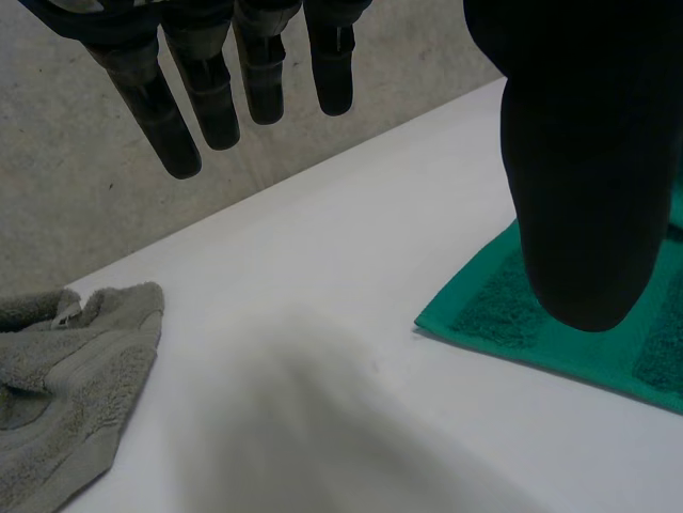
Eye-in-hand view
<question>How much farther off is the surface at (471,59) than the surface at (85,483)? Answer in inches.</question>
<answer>27.0 inches</answer>
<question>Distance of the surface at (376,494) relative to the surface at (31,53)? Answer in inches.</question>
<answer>25.2 inches</answer>
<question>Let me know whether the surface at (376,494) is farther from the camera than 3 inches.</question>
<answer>yes</answer>
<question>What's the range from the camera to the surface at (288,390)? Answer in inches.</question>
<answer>9.1 inches</answer>
